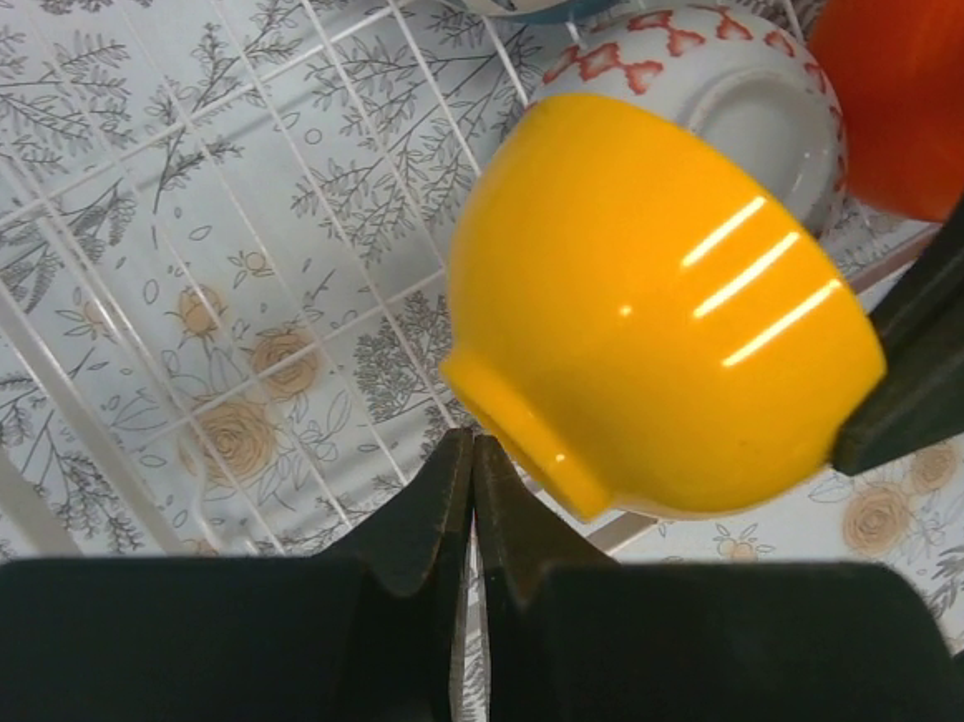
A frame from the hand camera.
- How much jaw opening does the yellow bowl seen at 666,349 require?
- 9.3cm.
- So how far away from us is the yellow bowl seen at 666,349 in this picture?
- 11.6cm.
